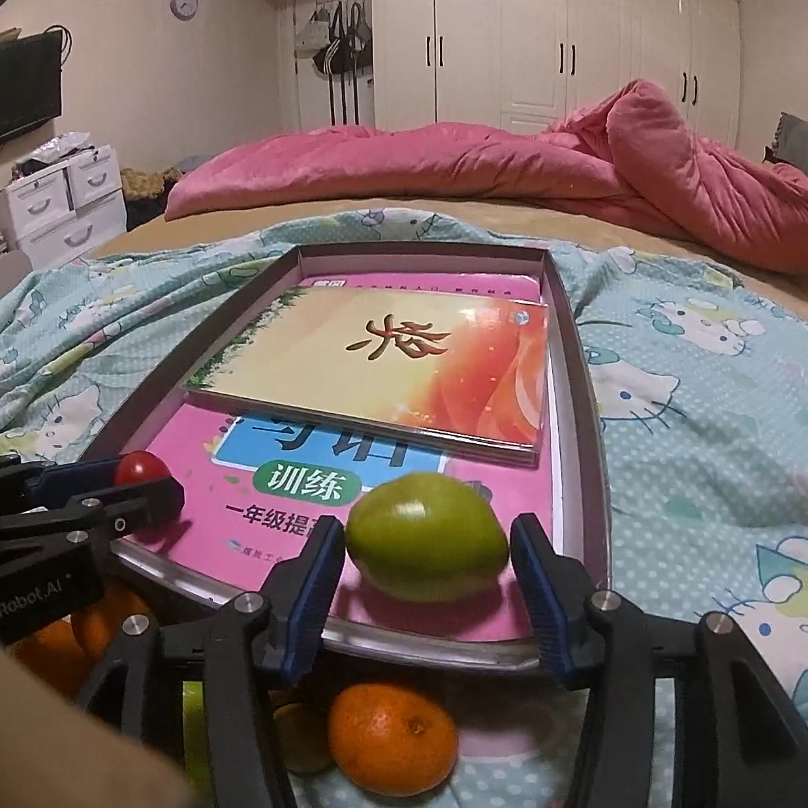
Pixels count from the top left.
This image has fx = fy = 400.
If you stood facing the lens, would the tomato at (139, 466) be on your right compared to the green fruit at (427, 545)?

yes

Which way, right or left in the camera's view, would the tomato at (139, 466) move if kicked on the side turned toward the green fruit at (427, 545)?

left

